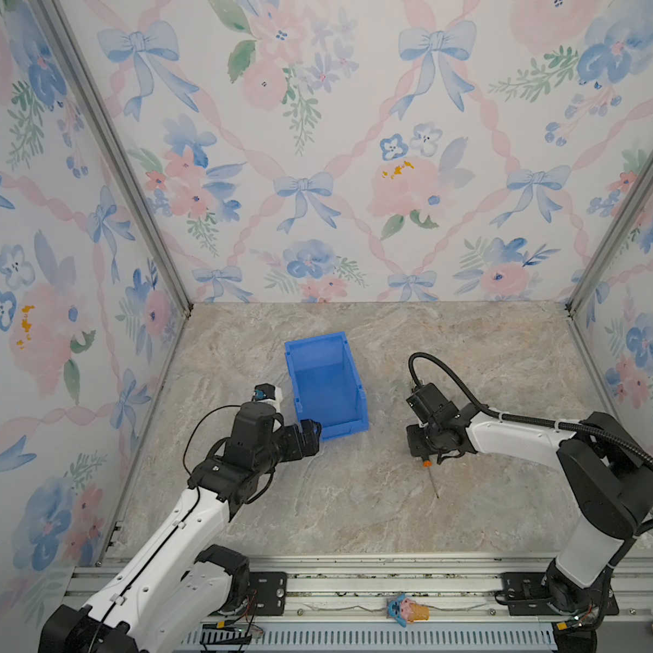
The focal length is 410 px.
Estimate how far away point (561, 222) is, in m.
1.042
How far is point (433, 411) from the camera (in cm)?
74.2
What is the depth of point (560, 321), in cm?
119.5
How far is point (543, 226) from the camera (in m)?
1.050
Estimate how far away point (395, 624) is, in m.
0.711
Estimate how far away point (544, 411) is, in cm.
100.2
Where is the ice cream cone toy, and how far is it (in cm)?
(405, 611), 71.1 cm
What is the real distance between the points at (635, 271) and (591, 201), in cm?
20.4
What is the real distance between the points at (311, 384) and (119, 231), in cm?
57.5
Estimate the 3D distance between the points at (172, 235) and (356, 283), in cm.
51.3
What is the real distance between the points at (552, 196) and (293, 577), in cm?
102.9
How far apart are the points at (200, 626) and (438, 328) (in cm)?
87.6
